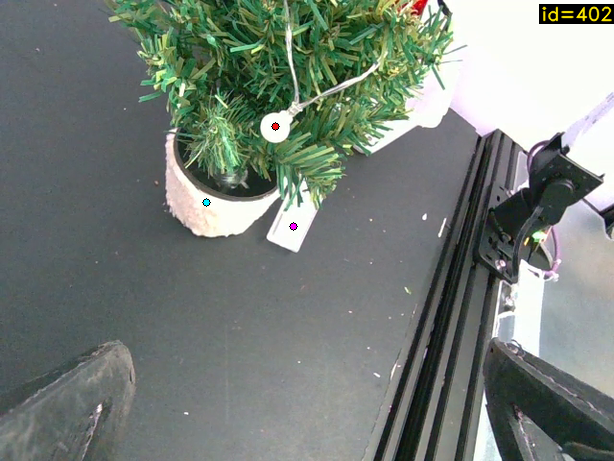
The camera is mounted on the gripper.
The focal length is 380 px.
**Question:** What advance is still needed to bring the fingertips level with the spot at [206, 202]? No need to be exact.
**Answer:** Approx. 196 millimetres.

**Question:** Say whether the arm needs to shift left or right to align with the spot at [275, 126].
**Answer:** Left.

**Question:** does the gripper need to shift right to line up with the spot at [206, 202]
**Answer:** No.

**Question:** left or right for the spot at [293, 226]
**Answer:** Left.

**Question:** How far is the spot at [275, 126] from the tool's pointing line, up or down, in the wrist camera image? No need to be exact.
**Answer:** Up 36 millimetres.

